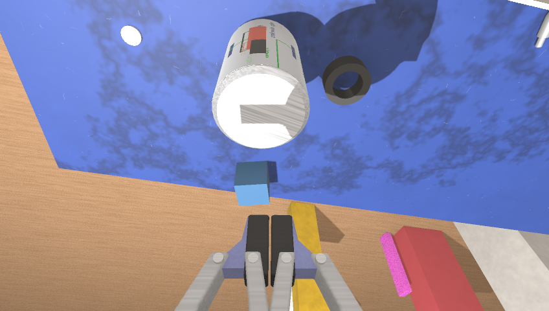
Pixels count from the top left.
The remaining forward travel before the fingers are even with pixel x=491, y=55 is 20.3 centimeters.
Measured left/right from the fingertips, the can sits 0.6 centimeters to the left.
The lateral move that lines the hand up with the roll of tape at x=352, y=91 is 9.1 centimeters to the right.
